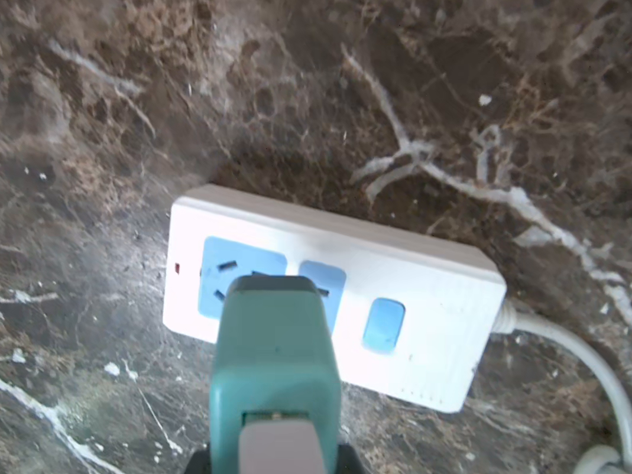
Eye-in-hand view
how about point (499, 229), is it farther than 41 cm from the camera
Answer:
no
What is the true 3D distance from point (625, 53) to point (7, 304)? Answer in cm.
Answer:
30.7 cm
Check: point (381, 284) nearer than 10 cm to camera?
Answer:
no
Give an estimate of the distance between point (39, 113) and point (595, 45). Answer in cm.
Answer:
23.2 cm
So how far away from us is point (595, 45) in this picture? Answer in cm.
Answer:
15.2 cm
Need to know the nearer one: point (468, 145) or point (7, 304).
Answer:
point (468, 145)
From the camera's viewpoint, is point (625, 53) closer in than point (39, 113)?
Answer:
yes
